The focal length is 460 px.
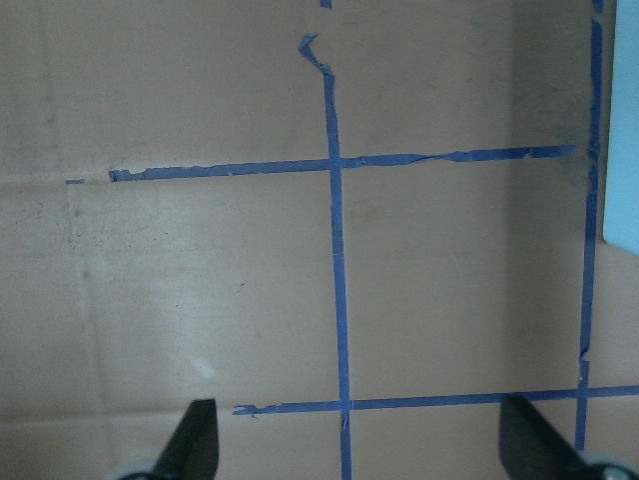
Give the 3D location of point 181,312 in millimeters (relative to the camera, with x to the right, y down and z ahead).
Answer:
(-141, 74, 452)

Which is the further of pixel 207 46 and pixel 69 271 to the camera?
pixel 69 271

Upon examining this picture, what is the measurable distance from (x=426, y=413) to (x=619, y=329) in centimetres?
20.8

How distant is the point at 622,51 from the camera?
1.297ft

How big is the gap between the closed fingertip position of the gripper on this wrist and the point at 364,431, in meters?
0.34

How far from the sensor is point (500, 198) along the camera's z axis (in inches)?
17.00

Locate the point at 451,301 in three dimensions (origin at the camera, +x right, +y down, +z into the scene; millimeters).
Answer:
(123, 63, 449)

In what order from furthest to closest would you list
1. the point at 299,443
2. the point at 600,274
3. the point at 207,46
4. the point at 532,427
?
the point at 299,443 → the point at 600,274 → the point at 207,46 → the point at 532,427

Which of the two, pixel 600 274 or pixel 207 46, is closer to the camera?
pixel 207 46

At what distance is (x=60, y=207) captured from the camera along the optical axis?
43.4cm

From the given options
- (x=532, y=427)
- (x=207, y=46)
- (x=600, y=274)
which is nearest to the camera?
(x=532, y=427)

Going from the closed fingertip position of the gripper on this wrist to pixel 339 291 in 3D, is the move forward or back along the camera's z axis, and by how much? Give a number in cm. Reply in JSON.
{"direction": "forward", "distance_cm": 28.8}

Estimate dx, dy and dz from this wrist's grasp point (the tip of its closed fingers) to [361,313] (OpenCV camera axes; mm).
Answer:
(25, 15, 292)

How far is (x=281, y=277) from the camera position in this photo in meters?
0.45

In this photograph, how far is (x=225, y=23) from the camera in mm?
405

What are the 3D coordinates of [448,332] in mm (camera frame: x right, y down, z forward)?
(121, 94, 455)

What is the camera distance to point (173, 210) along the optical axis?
1.424ft

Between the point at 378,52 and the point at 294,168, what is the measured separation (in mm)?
127

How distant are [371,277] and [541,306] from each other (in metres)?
0.17

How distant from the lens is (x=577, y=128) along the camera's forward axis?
421 mm

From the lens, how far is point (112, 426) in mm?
473

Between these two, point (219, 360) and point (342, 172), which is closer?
point (342, 172)

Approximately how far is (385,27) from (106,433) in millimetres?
482

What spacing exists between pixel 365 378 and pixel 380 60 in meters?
0.30

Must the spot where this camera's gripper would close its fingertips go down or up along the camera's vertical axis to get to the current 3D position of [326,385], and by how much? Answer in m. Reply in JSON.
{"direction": "down", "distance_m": 0.090}

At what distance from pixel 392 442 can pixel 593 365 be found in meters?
0.22

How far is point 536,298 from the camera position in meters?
0.45
